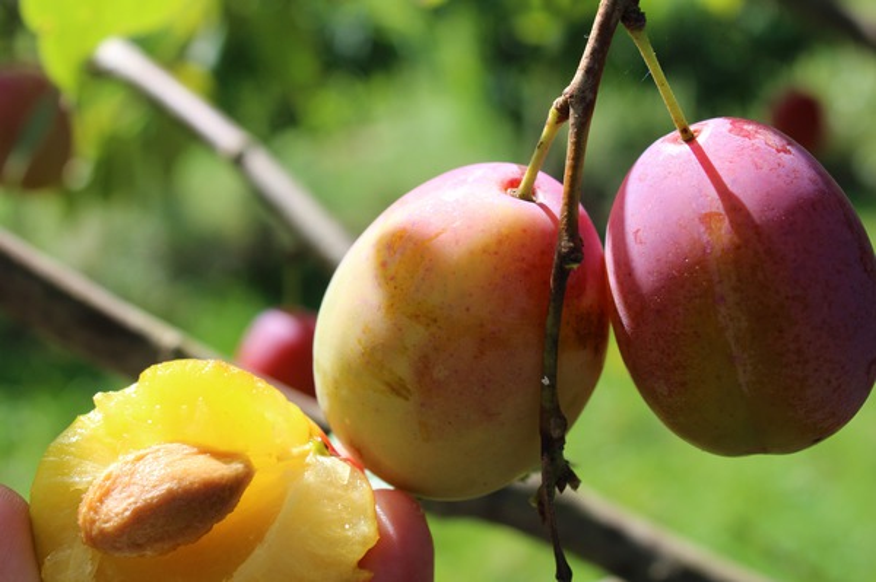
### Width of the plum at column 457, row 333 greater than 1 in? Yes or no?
Yes

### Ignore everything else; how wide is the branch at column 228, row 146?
It's about 0.3 in across.

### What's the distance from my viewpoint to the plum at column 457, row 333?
Around 9.4 in.

